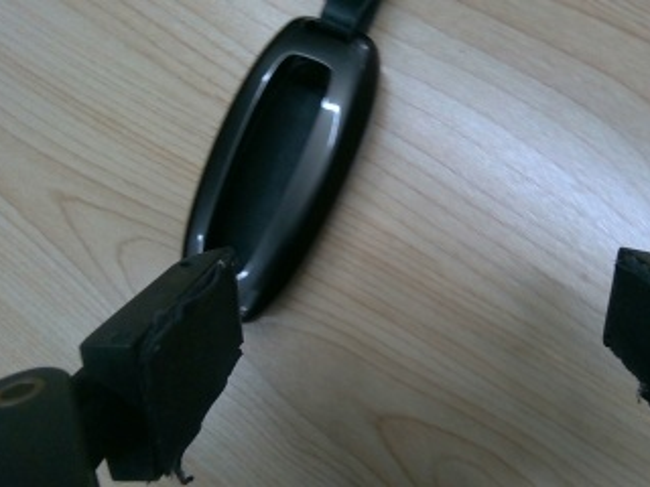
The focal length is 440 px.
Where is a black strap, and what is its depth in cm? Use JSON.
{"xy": [344, 21], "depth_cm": 12.3}
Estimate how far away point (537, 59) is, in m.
0.129
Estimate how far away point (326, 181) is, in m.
0.119
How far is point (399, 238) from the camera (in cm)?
13.1
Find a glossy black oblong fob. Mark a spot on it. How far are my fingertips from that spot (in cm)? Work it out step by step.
Where the fingertips would meet: pixel (418, 268), depth ≈ 11.2 cm
Glossy black oblong fob: pixel (287, 145), depth ≈ 12.1 cm
Forward = object depth - fingertip depth = 12.1 - 11.2 = 0.9 cm
Right of the fingertips ≈ -3.5 cm
Down from the fingertips ≈ -3.3 cm
Straight-line distance = √(forward² + right² + down²) = √(0.9² + (-3.5)² + (-3.3)²) = 4.9 cm
